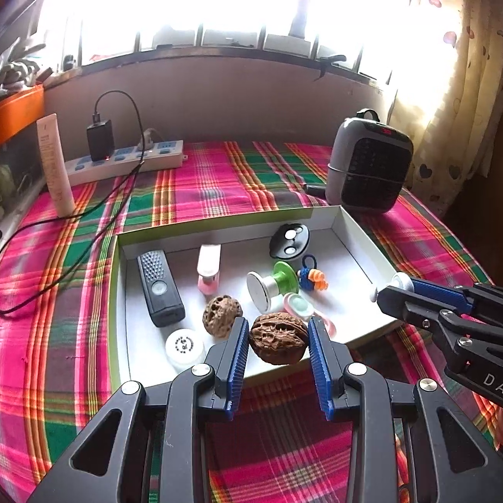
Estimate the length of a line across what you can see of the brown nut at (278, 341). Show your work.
Actual size ≈ 2.6 cm
Opposite edges: (278, 312), (278, 364)
Apparent size = 364 − 312 = 52 px
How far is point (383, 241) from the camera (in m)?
0.293
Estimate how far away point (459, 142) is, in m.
0.540
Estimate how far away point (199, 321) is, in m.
0.177
